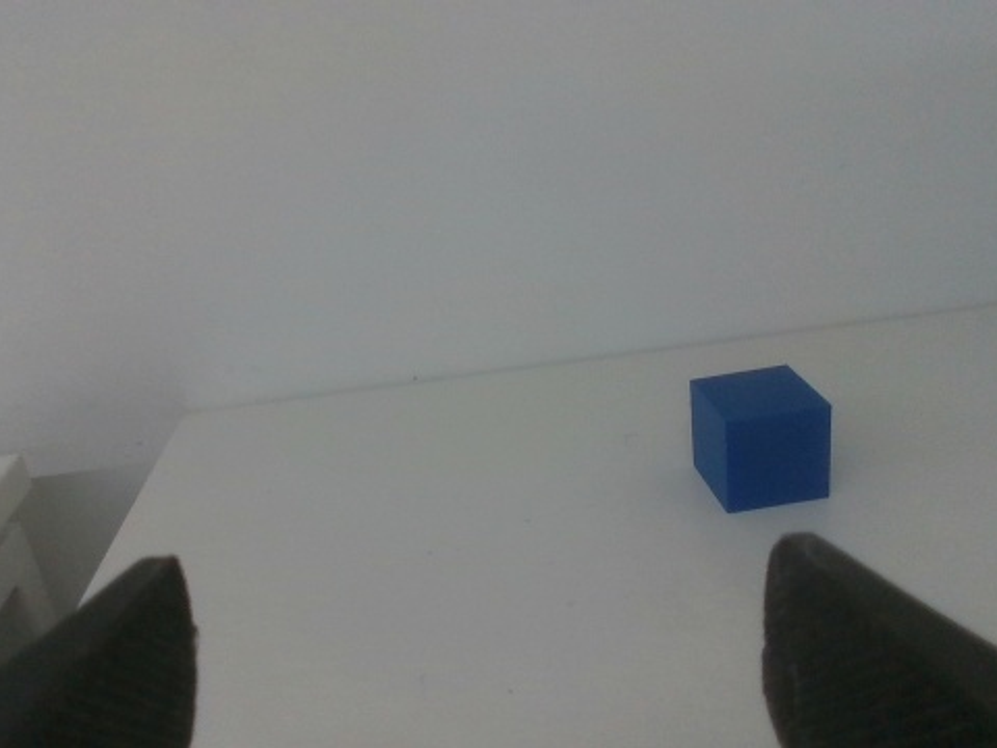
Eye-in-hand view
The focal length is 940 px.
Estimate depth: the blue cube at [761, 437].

Roughly 423 millimetres

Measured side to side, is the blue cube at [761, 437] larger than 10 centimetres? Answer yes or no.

No

